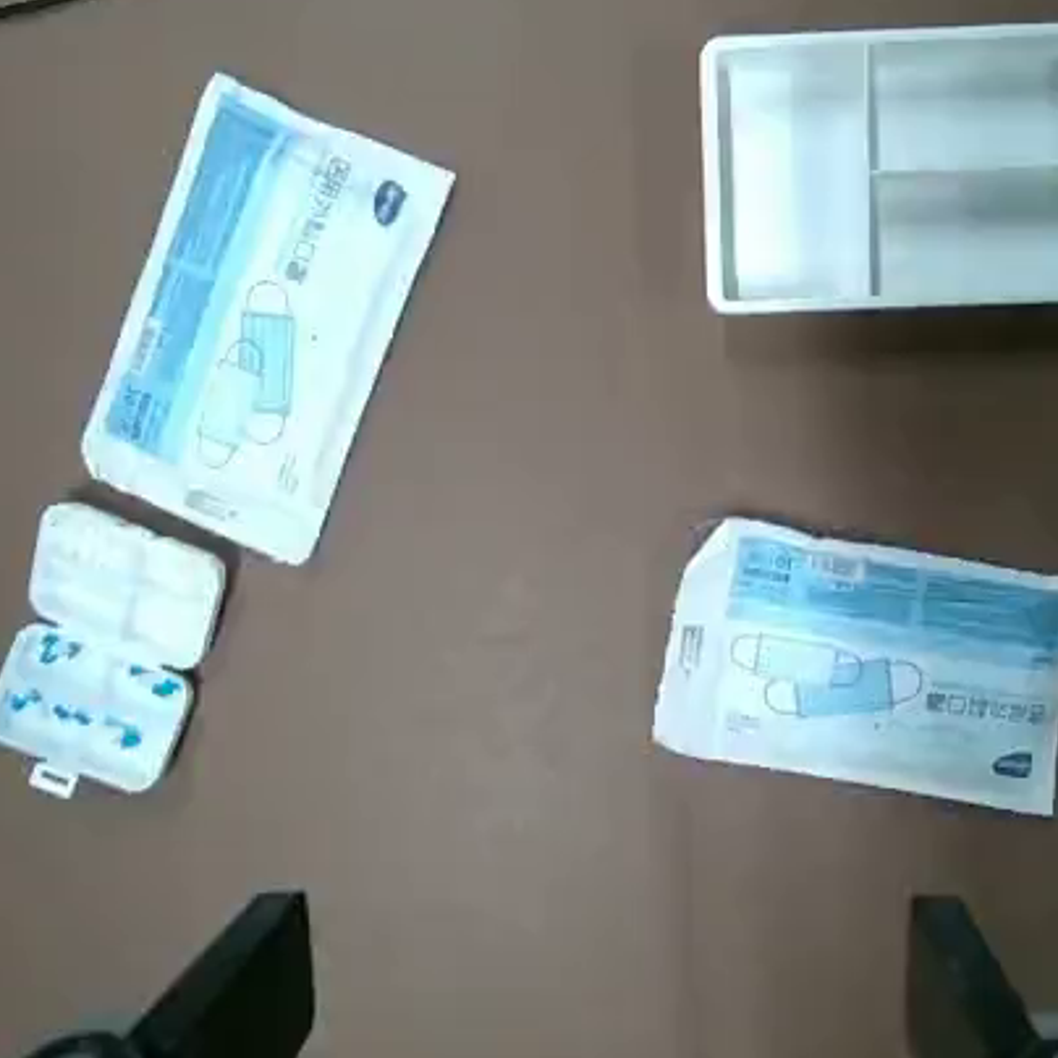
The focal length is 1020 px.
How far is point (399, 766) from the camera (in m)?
0.63
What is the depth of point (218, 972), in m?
0.12
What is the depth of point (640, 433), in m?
0.60
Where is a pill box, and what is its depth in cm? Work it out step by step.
Location: (92, 697)
Opposite edges: (62, 797), (141, 531)
Size in pixels = √((141 − 62)² + (797 − 531)²) = 277 px
Physical size ≈ 17.4 cm
Distance = focal length × physical size ÷ size in pixels = 1020 × 17.4 ÷ 277 = 64.1 cm
